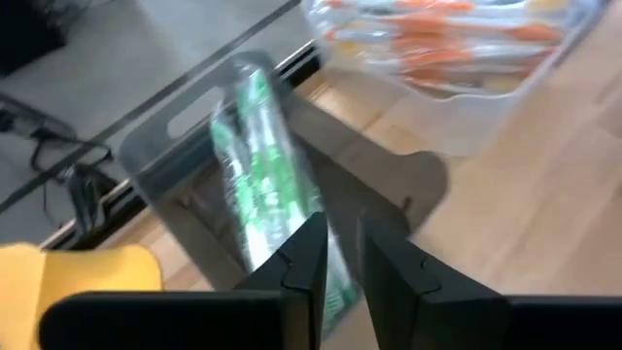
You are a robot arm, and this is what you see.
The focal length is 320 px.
Please estimate the fingertips' distance from the wrapped green toothbrushes at (267, 166). In cm, please. Roughly is fine. about 12 cm
